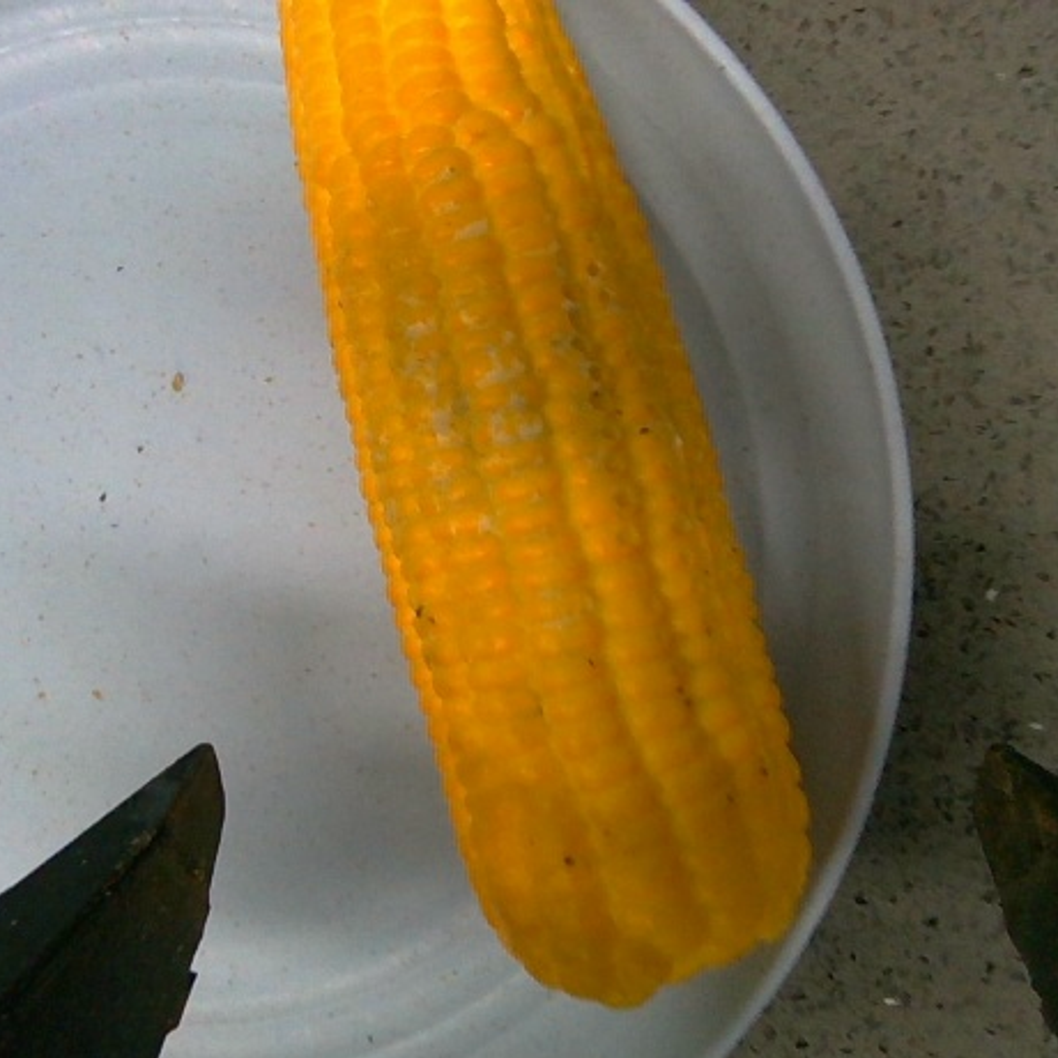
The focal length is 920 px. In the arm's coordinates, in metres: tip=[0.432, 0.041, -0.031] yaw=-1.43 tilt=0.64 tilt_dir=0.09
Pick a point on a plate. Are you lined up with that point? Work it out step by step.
Plate: pixel (74, 550)
Where the gripper would land if lowered straight down: (572, 762)
Gap right in the image ≈ -0.079 m
Gap up in the image ≈ 0.029 m
Image right, in the arm's axes = (cos(yaw), sin(yaw)) = (cos(-1.43), sin(-1.43)) = (0.140, -0.990)
Image up, in the arm's axes = (-sin(yaw), cos(yaw)) = (0.990, 0.140)
Move = gap right · image right + gap up · image up = -0.079 · (0.140, -0.990) + 0.029 · (0.990, 0.140) = (0.018, 0.082) m
Target = tip + move = (0.432, 0.041) + (0.018, 0.082) = (0.450, 0.123) m
Length of the move = √(0.018² + 0.082²) = 0.084 m
Lined up (within 0.02 m)? 0.084 ≥ 0.02, so no
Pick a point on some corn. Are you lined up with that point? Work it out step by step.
Corn: pixel (564, 564)
Where the gripper would land if lowered straight down: (572, 762)
Gap right in the image ≈ -0.001 m
Gap up in the image ≈ 0.022 m
Image right, in the arm's axes = (cos(yaw), sin(yaw)) = (cos(-1.43), sin(-1.43)) = (0.140, -0.990)
Image up, in the arm's axes = (-sin(yaw), cos(yaw)) = (0.990, 0.140)
Move = gap right · image right + gap up · image up = -0.001 · (0.140, -0.990) + 0.022 · (0.990, 0.140) = (0.022, 0.004) m
Target = tip + move = (0.432, 0.041) + (0.022, 0.004) = (0.454, 0.045) m
Length of the move = √(0.022² + 0.004²) = 0.022 m
Lined up (within 0.02 m)? 0.022 ≥ 0.02, so no
